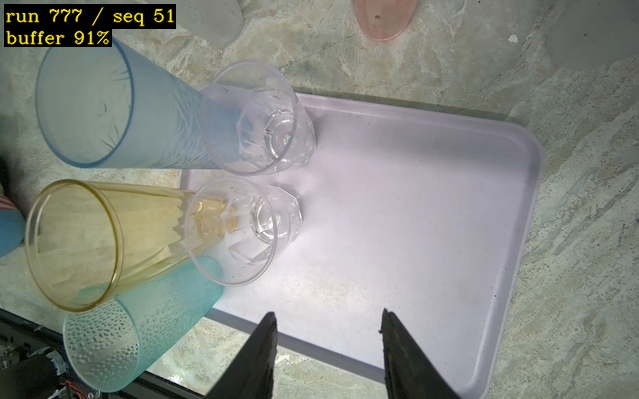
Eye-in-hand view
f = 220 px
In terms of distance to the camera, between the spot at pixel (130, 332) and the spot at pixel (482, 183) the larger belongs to the spot at pixel (482, 183).
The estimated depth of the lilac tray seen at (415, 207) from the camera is 235 mm.
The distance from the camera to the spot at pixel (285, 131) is 260 mm.
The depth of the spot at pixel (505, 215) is 218 mm.
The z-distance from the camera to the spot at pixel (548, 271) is 215 mm.
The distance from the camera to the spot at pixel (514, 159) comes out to 214 mm.
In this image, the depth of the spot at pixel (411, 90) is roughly 234 mm.
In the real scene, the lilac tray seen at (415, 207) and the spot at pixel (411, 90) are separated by 115 mm, point to point.
